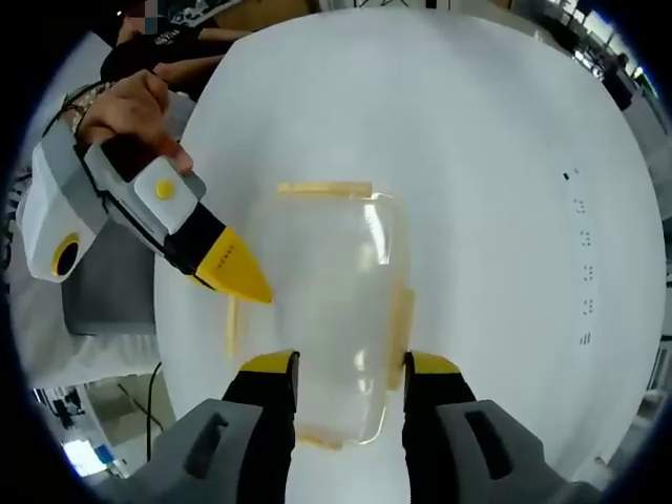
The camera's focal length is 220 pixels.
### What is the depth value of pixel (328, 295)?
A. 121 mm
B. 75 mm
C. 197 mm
C.

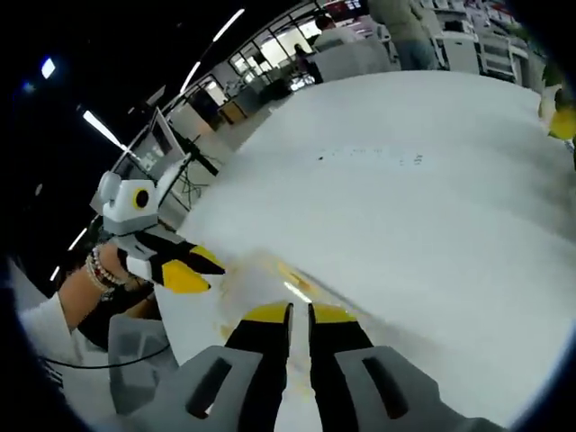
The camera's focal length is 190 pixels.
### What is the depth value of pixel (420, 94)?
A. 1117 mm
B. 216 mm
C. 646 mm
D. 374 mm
D.

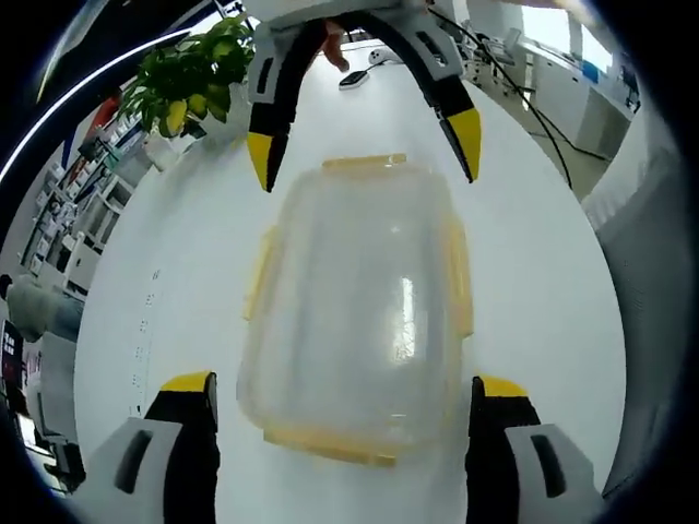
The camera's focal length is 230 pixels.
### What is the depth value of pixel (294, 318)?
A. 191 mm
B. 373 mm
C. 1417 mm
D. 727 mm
A.

